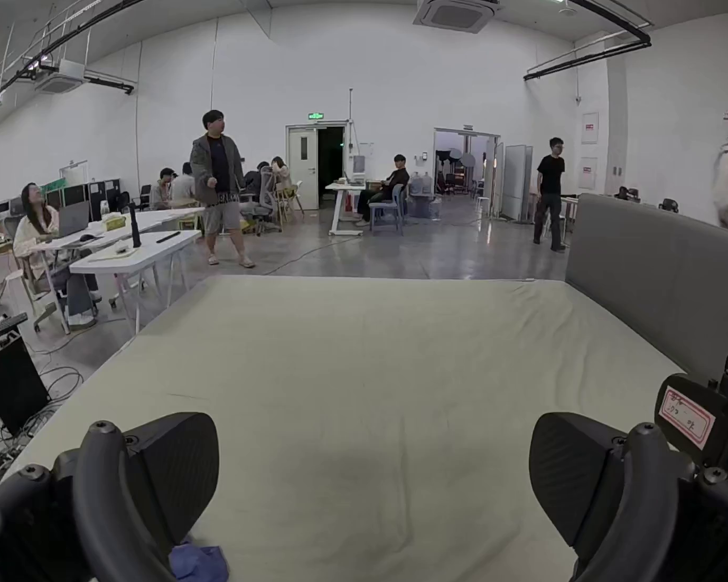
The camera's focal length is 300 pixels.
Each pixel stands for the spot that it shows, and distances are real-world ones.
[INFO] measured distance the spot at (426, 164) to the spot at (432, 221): 5.7 ft.
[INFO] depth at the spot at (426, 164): 21.9 ft.
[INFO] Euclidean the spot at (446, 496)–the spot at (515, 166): 23.7 ft.
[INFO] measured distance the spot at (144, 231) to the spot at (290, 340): 4.7 ft.
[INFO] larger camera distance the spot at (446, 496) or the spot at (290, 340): The spot at (290, 340).
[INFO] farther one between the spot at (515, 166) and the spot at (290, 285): The spot at (515, 166).
